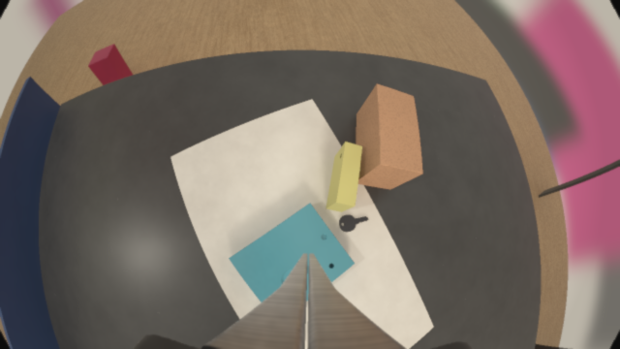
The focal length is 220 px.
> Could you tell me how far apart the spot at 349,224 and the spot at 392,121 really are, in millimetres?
135
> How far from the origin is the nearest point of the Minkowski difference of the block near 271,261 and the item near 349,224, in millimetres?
17
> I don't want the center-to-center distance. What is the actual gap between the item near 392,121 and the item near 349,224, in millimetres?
42
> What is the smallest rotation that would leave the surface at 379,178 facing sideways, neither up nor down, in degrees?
0
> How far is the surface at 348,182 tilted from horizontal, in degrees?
0
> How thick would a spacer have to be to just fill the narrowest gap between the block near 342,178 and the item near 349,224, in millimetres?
5
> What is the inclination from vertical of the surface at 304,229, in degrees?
90
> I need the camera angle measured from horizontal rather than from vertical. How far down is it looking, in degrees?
70
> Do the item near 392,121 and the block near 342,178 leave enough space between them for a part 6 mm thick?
Yes
